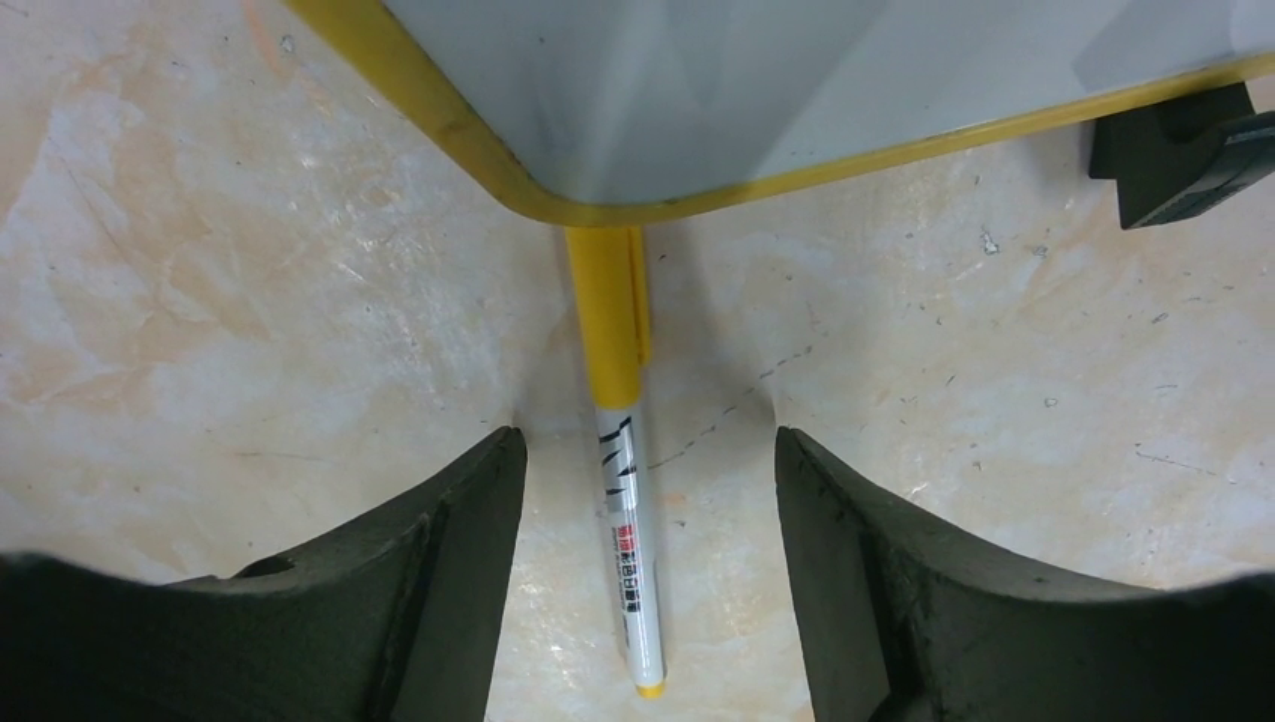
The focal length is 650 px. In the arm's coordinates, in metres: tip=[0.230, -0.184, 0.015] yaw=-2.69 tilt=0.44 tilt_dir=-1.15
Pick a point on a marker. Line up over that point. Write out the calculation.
Marker: at (624, 527)
Going straight down, the gripper lands at: (648, 445)
Gap right in the picture ~ -0.006 m
Gap up in the picture ~ -0.022 m
Picture right, in the arm's axes = (cos(yaw), sin(yaw)) = (cos(-2.69), sin(-2.69)) = (-0.900, -0.436)
Picture up, in the arm's axes = (-sin(yaw), cos(yaw)) = (0.436, -0.900)
Move = gap right * picture right + gap up * picture up = -0.006 * (-0.900, -0.436) + (-0.022) * (0.436, -0.900) = (-0.004, 0.022) m
Target = tip + move = (0.230, -0.184) + (-0.004, 0.022) = (0.226, -0.162) m
Length of the move = sqrt((-0.004)**2 + 0.022**2) = 0.022 m
Already lined up (within 0.02 m)? 0.022 >= 0.02, so no
